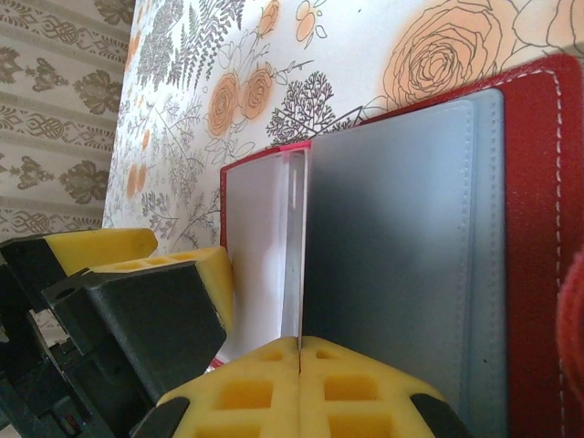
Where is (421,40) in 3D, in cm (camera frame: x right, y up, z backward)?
(3.8, 5.4, -10.8)

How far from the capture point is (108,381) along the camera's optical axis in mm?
120

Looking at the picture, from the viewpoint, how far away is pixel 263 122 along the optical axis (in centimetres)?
17.7

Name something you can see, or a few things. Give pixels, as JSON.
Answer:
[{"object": "thin leaf", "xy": [297, 256]}]

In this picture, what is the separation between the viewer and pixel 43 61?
50.4 cm

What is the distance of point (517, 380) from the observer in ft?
0.24

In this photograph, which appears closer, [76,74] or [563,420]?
[563,420]

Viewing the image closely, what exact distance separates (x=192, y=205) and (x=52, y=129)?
421 mm

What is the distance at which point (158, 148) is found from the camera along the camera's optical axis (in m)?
0.32

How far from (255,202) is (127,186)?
30.9 centimetres

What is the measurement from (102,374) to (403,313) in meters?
0.10

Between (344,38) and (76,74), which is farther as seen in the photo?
(76,74)

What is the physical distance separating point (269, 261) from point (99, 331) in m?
0.06

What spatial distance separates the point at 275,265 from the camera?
0.14 meters

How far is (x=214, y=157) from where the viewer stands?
21.8 centimetres

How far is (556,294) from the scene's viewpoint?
0.07 meters

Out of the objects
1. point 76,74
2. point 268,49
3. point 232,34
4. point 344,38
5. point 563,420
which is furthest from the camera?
point 76,74

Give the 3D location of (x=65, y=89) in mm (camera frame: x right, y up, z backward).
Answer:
(-340, 191, -523)
